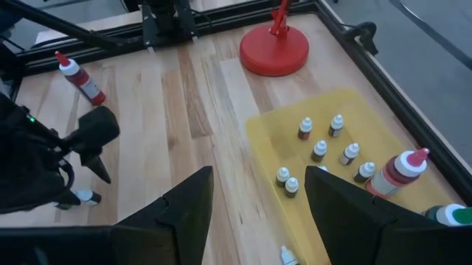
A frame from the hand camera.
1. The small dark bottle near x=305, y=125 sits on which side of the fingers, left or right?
Should be right.
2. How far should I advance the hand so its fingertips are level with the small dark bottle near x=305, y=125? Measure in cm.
About 27 centimeters along the axis.
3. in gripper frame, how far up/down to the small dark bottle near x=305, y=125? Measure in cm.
Go 7 centimeters down.
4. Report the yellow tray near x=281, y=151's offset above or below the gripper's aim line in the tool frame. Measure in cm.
Shift 11 centimeters down.
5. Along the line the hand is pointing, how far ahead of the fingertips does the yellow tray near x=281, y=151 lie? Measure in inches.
Roughly 11 inches.
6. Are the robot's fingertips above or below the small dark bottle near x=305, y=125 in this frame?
In the frame, the robot's fingertips are below the small dark bottle near x=305, y=125.
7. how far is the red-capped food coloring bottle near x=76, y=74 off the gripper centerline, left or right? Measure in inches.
I'd say 12 inches left.
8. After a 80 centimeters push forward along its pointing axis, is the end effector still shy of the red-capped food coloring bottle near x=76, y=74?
No
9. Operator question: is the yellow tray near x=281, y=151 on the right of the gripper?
Yes
